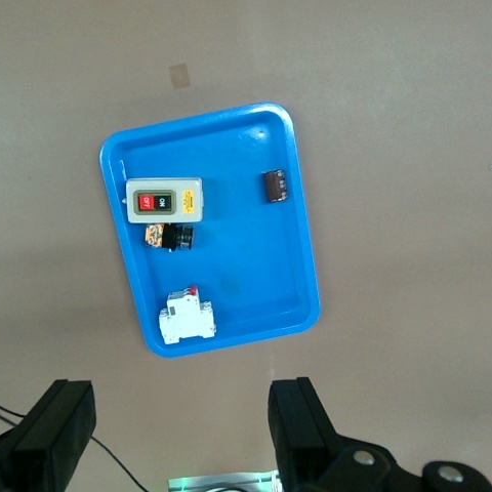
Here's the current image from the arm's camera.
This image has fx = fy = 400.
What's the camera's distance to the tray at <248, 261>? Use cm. Estimated at 60.2 cm.
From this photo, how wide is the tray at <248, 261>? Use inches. 10.4 in
